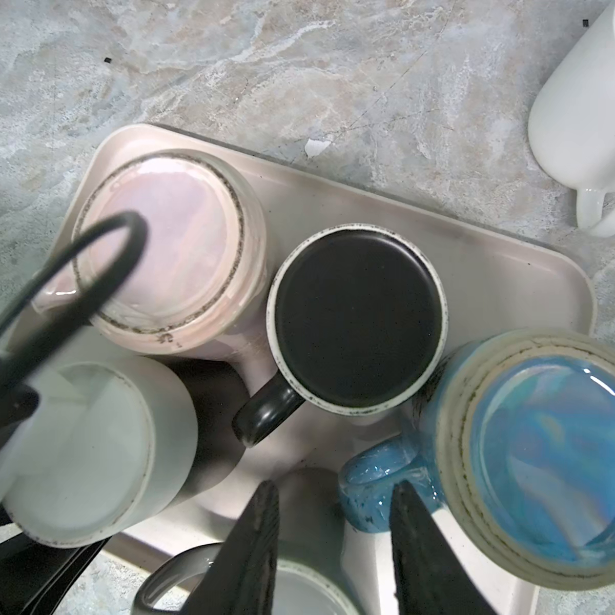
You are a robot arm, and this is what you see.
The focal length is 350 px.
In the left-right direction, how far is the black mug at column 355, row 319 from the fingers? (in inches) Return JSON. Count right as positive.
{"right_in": 0.4}
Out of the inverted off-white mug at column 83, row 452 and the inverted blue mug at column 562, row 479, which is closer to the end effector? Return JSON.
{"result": "inverted blue mug"}
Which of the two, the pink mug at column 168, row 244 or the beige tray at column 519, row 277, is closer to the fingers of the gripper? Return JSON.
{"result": "pink mug"}
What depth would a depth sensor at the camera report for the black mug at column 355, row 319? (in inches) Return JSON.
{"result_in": 6.2}
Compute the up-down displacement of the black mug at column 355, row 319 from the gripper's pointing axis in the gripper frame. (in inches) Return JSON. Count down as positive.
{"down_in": -0.5}
